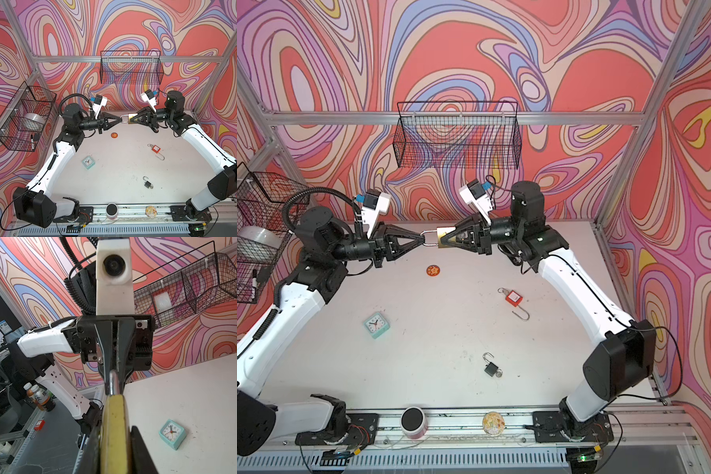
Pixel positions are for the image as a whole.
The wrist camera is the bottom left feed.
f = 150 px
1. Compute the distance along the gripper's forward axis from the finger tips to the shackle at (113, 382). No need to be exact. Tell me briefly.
Approximately 3 cm.
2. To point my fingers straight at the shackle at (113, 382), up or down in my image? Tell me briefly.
In the picture, up.
